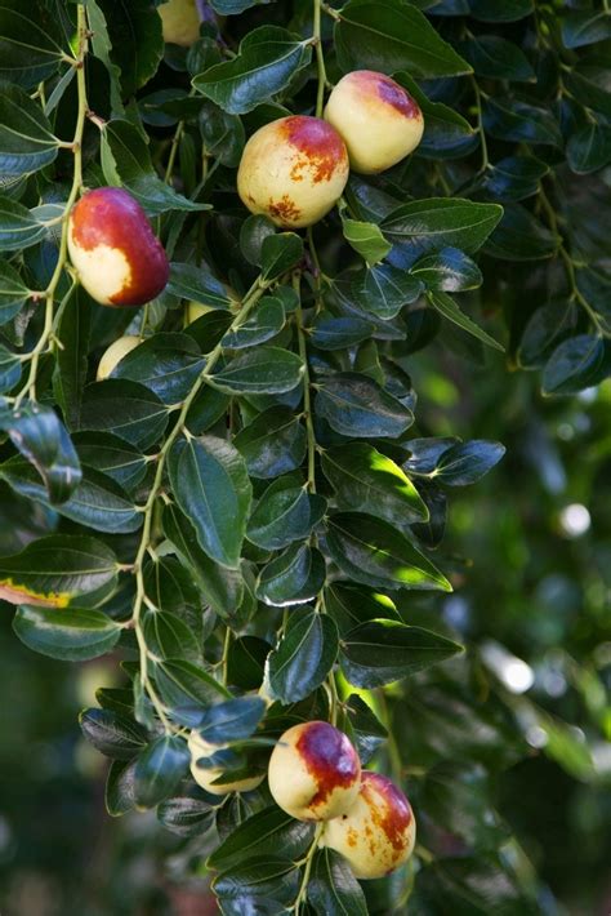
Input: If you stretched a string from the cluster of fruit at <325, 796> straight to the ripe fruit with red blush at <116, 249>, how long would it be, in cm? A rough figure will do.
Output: 16cm
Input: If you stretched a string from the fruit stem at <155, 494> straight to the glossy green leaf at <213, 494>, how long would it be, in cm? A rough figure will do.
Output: 3cm
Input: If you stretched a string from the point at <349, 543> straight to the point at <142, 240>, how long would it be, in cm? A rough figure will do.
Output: 12cm
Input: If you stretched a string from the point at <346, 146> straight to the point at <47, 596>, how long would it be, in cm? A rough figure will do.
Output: 17cm
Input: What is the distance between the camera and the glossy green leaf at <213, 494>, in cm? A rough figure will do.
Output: 55cm
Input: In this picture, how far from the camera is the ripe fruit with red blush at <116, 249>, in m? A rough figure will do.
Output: 0.53m
